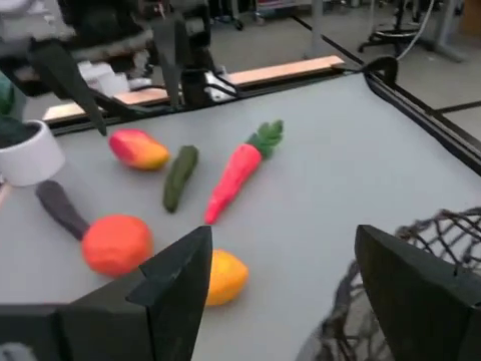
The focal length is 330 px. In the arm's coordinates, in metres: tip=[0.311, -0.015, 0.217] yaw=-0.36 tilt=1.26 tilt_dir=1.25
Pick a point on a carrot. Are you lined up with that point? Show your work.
Carrot: at (235, 175)
Going straight down, the gripper lands: below the picture
Offset right in the picture ≈ -0.057 m
Offset up in the picture ≈ 0.288 m
Picture right, in the arm's axes = (cos(yaw), sin(yaw)) = (cos(-0.36), sin(-0.36)) = (0.936, -0.352)
Picture up, in the arm's axes = (-sin(yaw), cos(yaw)) = (0.352, 0.936)
Move = offset right × picture right + offset up × picture up = -0.057 × (0.936, -0.352) + 0.288 × (0.352, 0.936) = (0.048, 0.290) m
New position = tip + move = (0.311, -0.015) + (0.048, 0.290) = (0.359, 0.275) m
Length of the move = √(0.048² + 0.290²) = 0.294 m
Lined up (within 0.02 m)? 0.294 ≥ 0.02, so no
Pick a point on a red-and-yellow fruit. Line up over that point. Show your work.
Red-and-yellow fruit: at (140, 150)
Going straight down, the gripper lands: below the picture
Offset right in the picture ≈ -0.207 m
Offset up in the picture ≈ 0.353 m
Picture right, in the arm's axes = (cos(yaw), sin(yaw)) = (cos(-0.36), sin(-0.36)) = (0.936, -0.352)
Picture up, in the arm's axes = (-sin(yaw), cos(yaw)) = (0.352, 0.936)
Move = offset right × picture right + offset up × picture up = -0.207 × (0.936, -0.352) + 0.353 × (0.352, 0.936) = (-0.069, 0.403) m
New position = tip + move = (0.311, -0.015) + (-0.069, 0.403) = (0.242, 0.388) m
Length of the move = √((-0.069)² + 0.403²) = 0.409 m
Already lined up (within 0.02 m)? 0.409 ≥ 0.02, so no
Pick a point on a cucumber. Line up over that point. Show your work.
Cucumber: at (179, 173)
Going straight down, the gripper lands: below the picture
Offset right in the picture ≈ -0.142 m
Offset up in the picture ≈ 0.310 m
Picture right, in the arm's axes = (cos(yaw), sin(yaw)) = (cos(-0.36), sin(-0.36)) = (0.936, -0.352)
Picture up, in the arm's axes = (-sin(yaw), cos(yaw)) = (0.352, 0.936)
Move = offset right × picture right + offset up × picture up = -0.142 × (0.936, -0.352) + 0.310 × (0.352, 0.936) = (-0.024, 0.340) m
New position = tip + move = (0.311, -0.015) + (-0.024, 0.340) = (0.287, 0.325) m
Length of the move = √((-0.024)² + 0.340²) = 0.341 m
Already lined up (within 0.02 m)? 0.341 ≥ 0.02, so no
